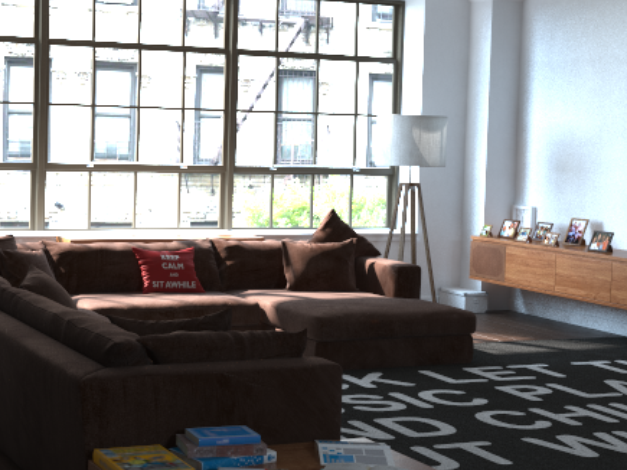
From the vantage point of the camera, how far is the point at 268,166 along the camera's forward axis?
408 inches

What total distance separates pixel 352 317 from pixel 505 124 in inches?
139

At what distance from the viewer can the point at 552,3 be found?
10.3 metres

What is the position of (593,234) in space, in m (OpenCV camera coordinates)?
(2.01, -0.01, 9.46)

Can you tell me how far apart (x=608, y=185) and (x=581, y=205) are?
0.34 metres

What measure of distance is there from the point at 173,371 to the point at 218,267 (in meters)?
4.28

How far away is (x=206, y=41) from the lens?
10051 millimetres

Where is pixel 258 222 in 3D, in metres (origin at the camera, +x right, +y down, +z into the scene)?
(-0.45, -0.10, 10.40)

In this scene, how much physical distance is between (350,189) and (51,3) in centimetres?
298

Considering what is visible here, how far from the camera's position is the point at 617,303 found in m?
9.03

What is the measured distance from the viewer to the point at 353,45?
1069 centimetres

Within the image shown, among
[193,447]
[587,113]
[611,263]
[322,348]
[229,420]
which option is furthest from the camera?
[587,113]

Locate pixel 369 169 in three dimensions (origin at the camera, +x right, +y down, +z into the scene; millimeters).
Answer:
(466, -553, 10812)

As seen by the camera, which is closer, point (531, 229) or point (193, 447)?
point (193, 447)

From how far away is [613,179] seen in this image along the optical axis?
9.73 meters

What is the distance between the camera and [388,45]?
10.8 m

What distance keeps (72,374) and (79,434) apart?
0.70 ft

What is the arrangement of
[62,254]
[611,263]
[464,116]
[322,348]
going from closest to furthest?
1. [322,348]
2. [62,254]
3. [611,263]
4. [464,116]

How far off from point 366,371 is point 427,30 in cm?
384

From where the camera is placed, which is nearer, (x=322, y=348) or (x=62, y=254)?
(x=322, y=348)

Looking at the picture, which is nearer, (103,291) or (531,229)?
(103,291)

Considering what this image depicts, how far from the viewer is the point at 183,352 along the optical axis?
4741 mm

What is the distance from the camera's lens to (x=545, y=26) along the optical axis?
1039cm
